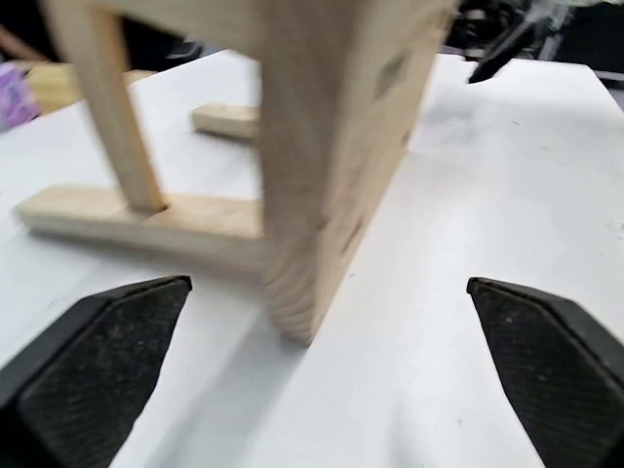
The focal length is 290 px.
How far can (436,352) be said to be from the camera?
14.7 cm

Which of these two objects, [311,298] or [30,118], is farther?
[30,118]

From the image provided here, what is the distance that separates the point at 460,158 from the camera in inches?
11.30

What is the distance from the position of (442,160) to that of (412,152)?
29 mm

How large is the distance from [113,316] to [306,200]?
2.23 inches

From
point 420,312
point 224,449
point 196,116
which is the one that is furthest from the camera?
point 196,116

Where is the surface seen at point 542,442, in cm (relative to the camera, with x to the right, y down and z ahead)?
(4.9, 4.1, 6.5)

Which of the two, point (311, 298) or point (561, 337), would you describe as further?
point (311, 298)

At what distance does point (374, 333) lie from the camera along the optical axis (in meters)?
0.155

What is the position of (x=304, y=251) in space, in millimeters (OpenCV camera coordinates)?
(-6, -2, 103)

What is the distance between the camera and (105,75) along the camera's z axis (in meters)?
0.132

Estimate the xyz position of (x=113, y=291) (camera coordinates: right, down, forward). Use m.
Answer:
(-0.049, 0.008, 0.070)

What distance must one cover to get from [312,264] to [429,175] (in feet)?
0.664

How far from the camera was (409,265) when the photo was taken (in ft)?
0.617

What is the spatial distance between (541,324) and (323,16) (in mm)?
81

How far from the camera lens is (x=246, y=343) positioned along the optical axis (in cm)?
15.2

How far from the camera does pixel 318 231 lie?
96 millimetres

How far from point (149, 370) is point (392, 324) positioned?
11.6 centimetres

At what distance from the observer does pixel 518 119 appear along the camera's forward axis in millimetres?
351

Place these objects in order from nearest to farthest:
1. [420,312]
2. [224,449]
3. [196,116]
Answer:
[224,449]
[420,312]
[196,116]

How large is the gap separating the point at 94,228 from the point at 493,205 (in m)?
0.287

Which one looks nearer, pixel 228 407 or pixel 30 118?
pixel 228 407

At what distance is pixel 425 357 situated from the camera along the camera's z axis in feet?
0.477
